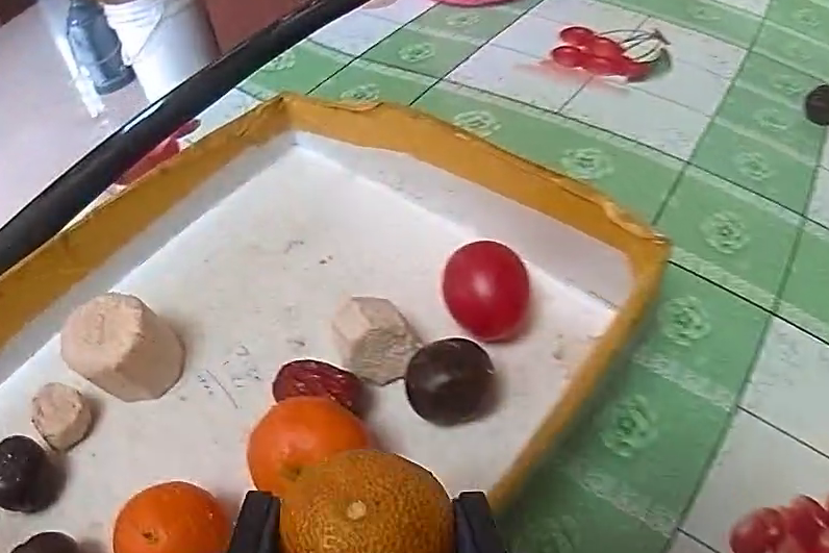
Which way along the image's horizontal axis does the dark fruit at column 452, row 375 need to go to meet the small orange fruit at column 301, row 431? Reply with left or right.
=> left
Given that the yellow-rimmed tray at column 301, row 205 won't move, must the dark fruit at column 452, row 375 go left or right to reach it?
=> left
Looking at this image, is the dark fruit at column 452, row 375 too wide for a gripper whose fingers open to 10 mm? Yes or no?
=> yes
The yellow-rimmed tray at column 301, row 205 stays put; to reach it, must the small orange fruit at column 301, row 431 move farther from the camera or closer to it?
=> farther
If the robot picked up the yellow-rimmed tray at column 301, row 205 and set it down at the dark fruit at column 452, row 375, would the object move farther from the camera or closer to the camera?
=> closer
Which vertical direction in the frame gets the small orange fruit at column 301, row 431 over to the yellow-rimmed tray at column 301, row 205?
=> up
